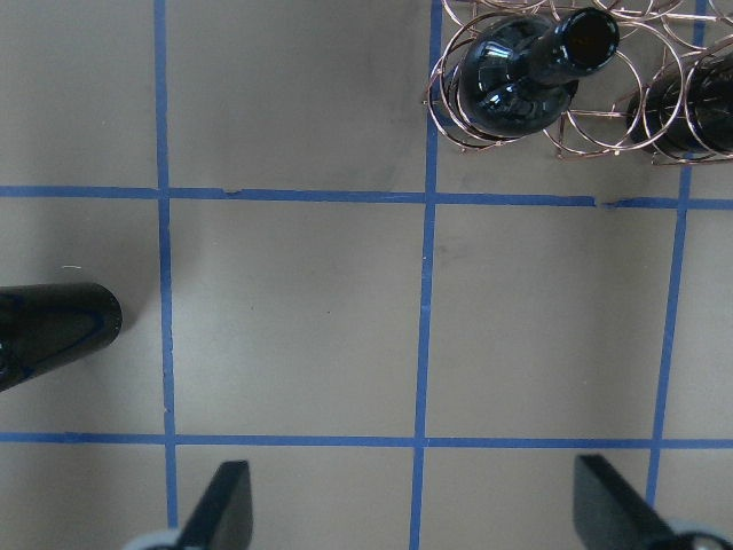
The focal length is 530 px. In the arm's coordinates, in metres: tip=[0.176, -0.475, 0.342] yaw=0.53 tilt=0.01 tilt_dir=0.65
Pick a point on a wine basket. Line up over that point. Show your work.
Wine basket: pixel (604, 128)
Spot straight below the gripper: (379, 303)
Offset right in the picture ~ 0.208 m
Offset up in the picture ~ 0.157 m
Picture right, in the arm's axes = (cos(yaw), sin(yaw)) = (cos(0.53), sin(0.53)) = (0.863, 0.506)
Picture up, in the arm's axes = (-sin(yaw), cos(yaw)) = (-0.506, 0.863)
Move = offset right * picture right + offset up * picture up = 0.208 * (0.863, 0.506) + 0.157 * (-0.506, 0.863) = (0.100, 0.241) m
Goal = tip + move = (0.176, -0.475) + (0.100, 0.241) = (0.276, -0.234) m
Length of the move = sqrt(0.100**2 + 0.241**2) = 0.261 m
Lined up before moving (within 0.02 m)? 0.261 >= 0.02, so no
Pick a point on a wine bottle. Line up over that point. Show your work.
Wine bottle: pixel (520, 69)
Spot straight below the gripper: (379, 303)
Offset right in the picture ~ 0.074 m
Offset up in the picture ~ 0.156 m
Picture right, in the arm's axes = (cos(yaw), sin(yaw)) = (cos(0.53), sin(0.53)) = (0.863, 0.506)
Picture up, in the arm's axes = (-sin(yaw), cos(yaw)) = (-0.506, 0.863)
Move = offset right * picture right + offset up * picture up = 0.074 * (0.863, 0.506) + 0.156 * (-0.506, 0.863) = (-0.015, 0.172) m
Goal = tip + move = (0.176, -0.475) + (-0.015, 0.172) = (0.161, -0.303) m
Length of the move = sqrt((-0.015)**2 + 0.172**2) = 0.173 m
Lined up before moving (within 0.02 m)? 0.173 >= 0.02, so no
